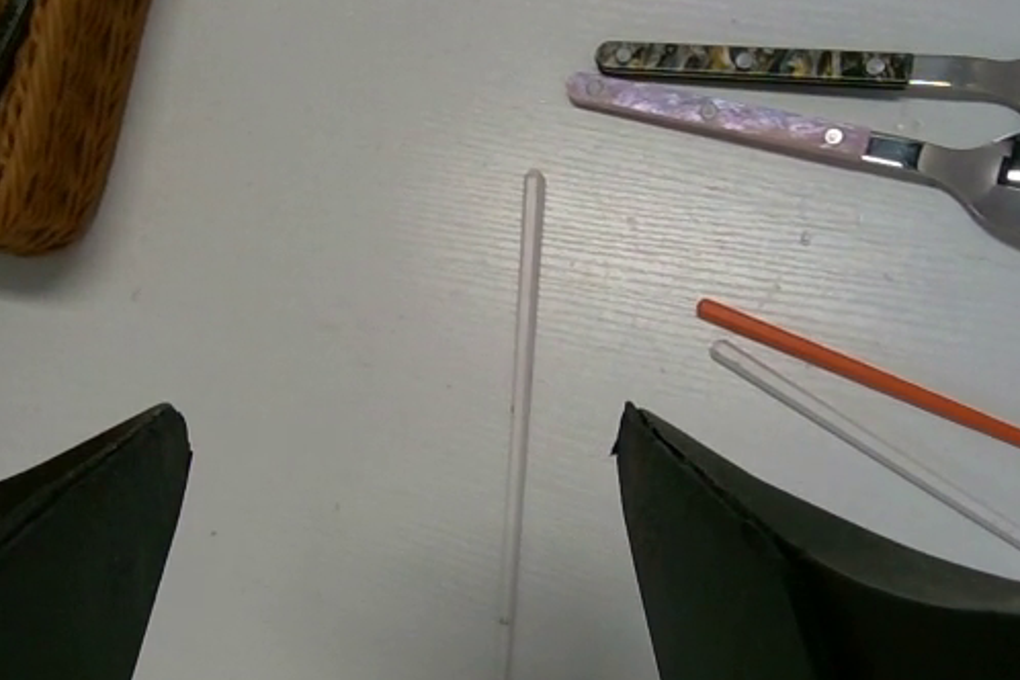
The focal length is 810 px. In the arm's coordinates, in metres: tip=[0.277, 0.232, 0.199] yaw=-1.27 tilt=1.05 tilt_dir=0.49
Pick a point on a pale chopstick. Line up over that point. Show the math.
Pale chopstick: at (517, 449)
Where the gripper would land: (557, 438)
Error right in the image: about -0.016 m
Error up in the image: about -0.004 m
Image right, in the arm's axes = (cos(yaw), sin(yaw)) = (cos(-1.27), sin(-1.27)) = (0.296, -0.955)
Image up, in the arm's axes = (-sin(yaw), cos(yaw)) = (0.955, 0.296)
Move = error right * image right + error up * image up = -0.016 * (0.296, -0.955) + (-0.004) * (0.955, 0.296) = (-0.009, 0.014) m
Target = tip + move = (0.277, 0.232) + (-0.009, 0.014) = (0.268, 0.246) m
Length of the move = sqrt((-0.009)^2 + 0.014^2) = 0.017 m
Lined up already (within 0.02 m)? 0.017 < 0.02, so yes
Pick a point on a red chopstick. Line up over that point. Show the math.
Red chopstick: at (885, 381)
Where the gripper would land: (557, 438)
Error right in the image: about 0.121 m
Error up in the image: about 0.021 m
Image right, in the arm's axes = (cos(yaw), sin(yaw)) = (cos(-1.27), sin(-1.27)) = (0.296, -0.955)
Image up, in the arm's axes = (-sin(yaw), cos(yaw)) = (0.955, 0.296)
Move = error right * image right + error up * image up = 0.121 * (0.296, -0.955) + 0.021 * (0.955, 0.296) = (0.056, -0.109) m
Target = tip + move = (0.277, 0.232) + (0.056, -0.109) = (0.333, 0.123) m
Length of the move = sqrt(0.056^2 + (-0.109)^2) = 0.123 m
Lined up already (within 0.02 m)? 0.123 >= 0.02, so no
